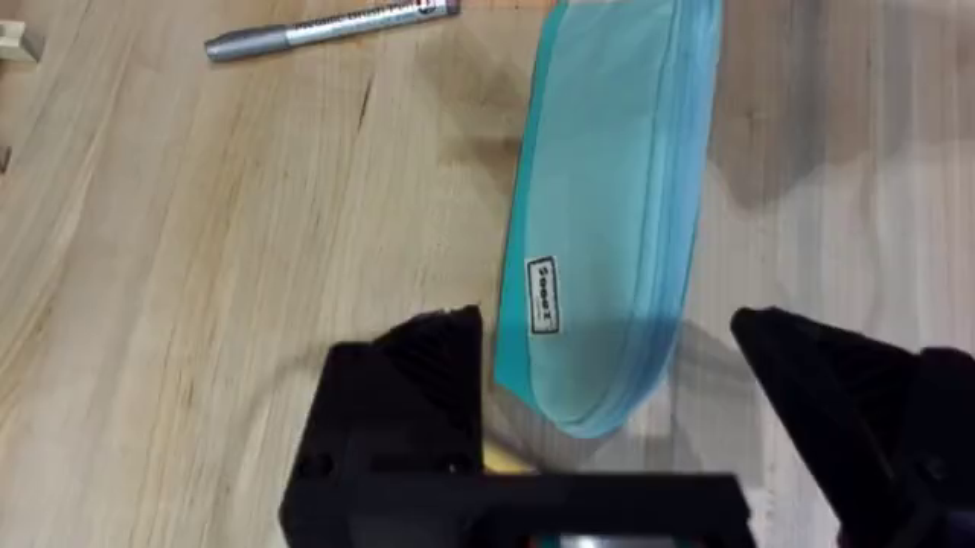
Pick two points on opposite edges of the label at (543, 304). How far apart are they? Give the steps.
Actual span ≈ 3.1 cm
Endpoints: (541, 258), (545, 334)
Span in the image = √((545 - 541)² + (334 - 258)²) = 76 px
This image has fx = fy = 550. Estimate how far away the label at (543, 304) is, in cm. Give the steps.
Distance from the camera = focal length · actual span / span in the image = 550 · 3.1 / 76 = 22.4 cm
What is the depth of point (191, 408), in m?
0.273
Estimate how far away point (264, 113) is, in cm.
30.6
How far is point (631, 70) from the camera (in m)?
0.208
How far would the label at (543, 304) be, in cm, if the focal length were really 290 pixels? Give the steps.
Distance from the camera = focal length · actual span / span in the image = 290 · 3.1 / 76 = 11.8 cm
